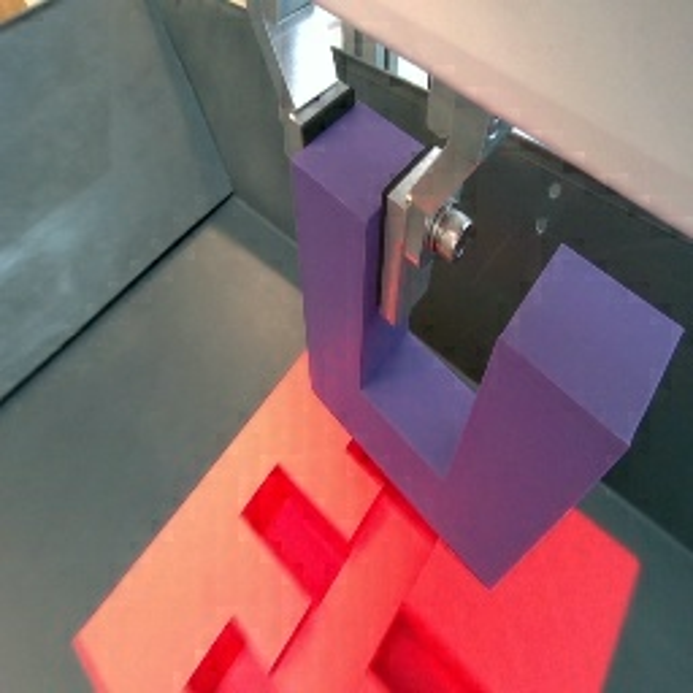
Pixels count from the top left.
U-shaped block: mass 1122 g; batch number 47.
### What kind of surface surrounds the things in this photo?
They are in a dark grey area with a flat floor and plain grey panels around it.

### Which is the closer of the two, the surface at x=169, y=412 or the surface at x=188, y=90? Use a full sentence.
The nearer to the camera, of the surface at x=169, y=412 and the surface at x=188, y=90, is the surface at x=169, y=412.

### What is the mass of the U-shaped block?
The U-shaped block has a mass of 1122 g.

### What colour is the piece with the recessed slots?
Red, looking orange in places

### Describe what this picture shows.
A metal gripper holds a purple U-shaped block above a red piece with recessed slots, in a dark grey area.

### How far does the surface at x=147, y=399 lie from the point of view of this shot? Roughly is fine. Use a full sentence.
The estimated depth of the surface at x=147, y=399 from the camera is 37 centimeters.

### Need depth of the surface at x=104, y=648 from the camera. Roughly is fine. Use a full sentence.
The distance from the camera to the surface at x=104, y=648 is 23 centimeters.

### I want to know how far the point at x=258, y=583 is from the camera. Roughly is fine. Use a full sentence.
From the lens, the point at x=258, y=583 is about 24 centimeters away.

